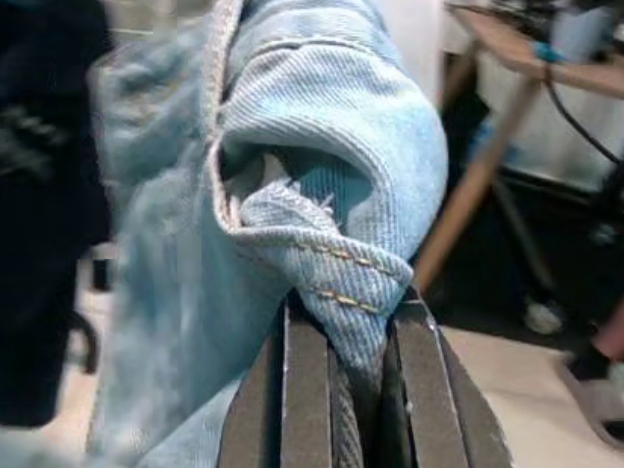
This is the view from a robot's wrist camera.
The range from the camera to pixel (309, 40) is 12 centimetres.
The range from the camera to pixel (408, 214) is 9 centimetres.
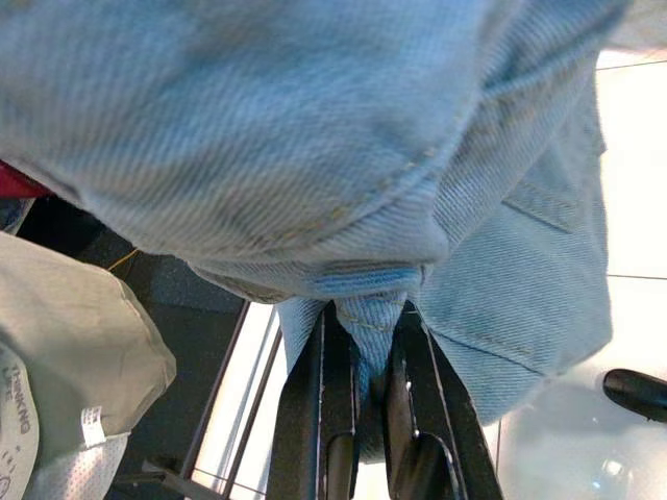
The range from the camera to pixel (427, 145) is 6 centimetres.
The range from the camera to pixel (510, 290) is 12 centimetres.
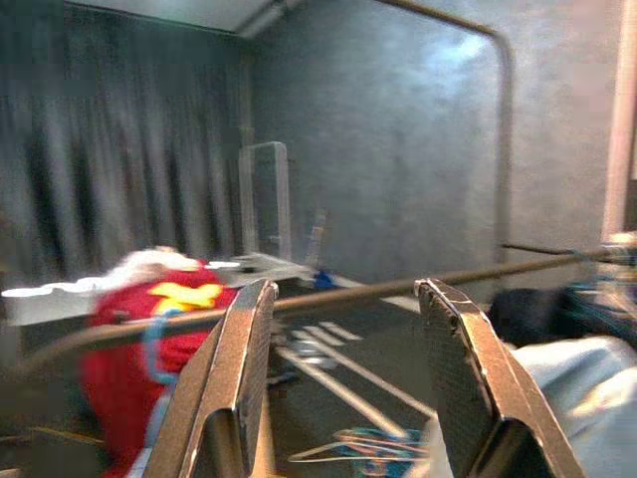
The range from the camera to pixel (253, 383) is 8 centimetres.
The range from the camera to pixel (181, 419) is 7 centimetres.
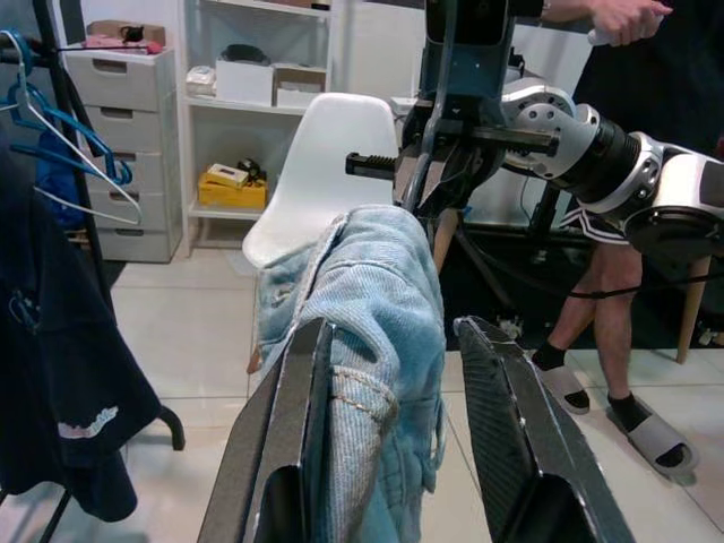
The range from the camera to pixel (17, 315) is 60 centimetres.
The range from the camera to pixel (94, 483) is 74 centimetres.
